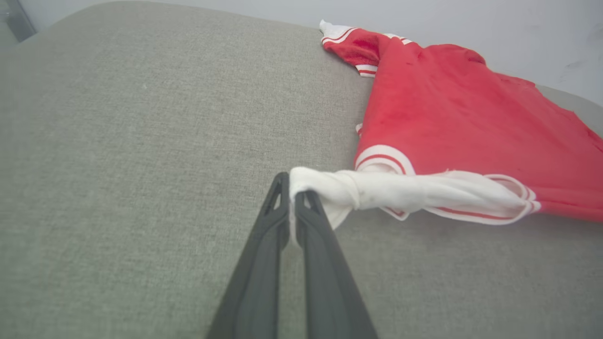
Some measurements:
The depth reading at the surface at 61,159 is 16 cm.
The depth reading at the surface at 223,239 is 14 cm.
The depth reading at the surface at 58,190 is 14 cm.
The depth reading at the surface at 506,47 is 57 cm.
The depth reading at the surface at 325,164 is 19 cm.
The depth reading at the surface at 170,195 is 15 cm.
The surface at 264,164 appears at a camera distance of 18 cm.
